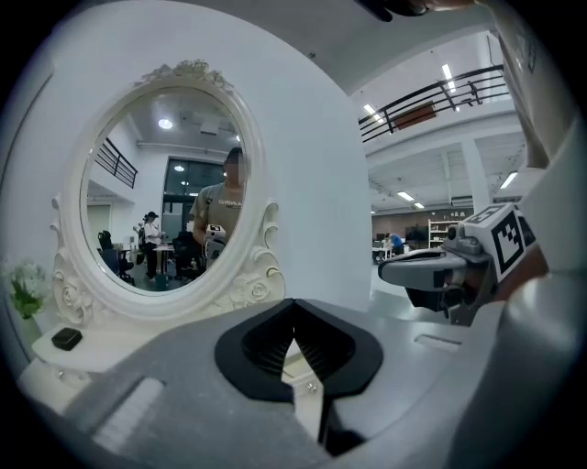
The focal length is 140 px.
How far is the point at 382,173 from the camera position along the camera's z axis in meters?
2.984

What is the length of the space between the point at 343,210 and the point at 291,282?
1.303 ft

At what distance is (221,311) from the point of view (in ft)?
0.988

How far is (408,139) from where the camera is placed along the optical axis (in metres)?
1.724

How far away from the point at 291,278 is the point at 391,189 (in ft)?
16.708

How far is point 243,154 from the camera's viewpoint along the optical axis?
0.338 m

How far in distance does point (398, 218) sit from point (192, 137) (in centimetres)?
645.2

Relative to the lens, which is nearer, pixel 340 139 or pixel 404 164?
pixel 340 139

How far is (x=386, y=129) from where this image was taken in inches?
87.55

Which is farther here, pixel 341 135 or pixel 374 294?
pixel 374 294

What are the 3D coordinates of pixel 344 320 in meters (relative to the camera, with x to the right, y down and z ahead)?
(0.030, 0.052, 0.071)

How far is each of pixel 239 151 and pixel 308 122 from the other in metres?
0.380

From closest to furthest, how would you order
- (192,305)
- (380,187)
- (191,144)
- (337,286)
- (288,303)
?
(288,303) < (192,305) < (191,144) < (337,286) < (380,187)

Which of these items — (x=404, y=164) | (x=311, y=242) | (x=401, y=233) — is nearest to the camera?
(x=311, y=242)

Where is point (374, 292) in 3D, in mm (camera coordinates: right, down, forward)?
(1692, 1259, 2512)

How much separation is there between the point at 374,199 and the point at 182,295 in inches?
209.59

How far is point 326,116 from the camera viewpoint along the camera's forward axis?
0.580m

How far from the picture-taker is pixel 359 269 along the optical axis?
26.74 inches

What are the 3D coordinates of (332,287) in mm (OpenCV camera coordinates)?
(170, 239, 567)

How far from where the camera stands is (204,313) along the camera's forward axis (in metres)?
0.277

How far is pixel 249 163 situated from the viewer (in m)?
0.338

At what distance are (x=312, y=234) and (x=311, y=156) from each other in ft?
1.046
